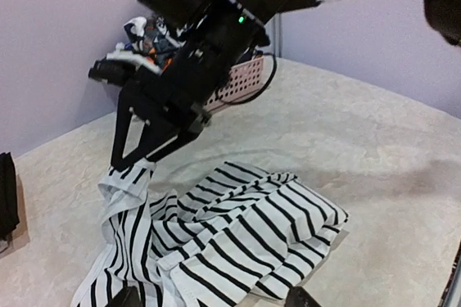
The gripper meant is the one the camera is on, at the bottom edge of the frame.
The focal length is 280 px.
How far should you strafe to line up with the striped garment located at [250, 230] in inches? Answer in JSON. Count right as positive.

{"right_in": 1.5}

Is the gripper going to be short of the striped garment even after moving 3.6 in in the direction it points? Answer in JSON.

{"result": true}

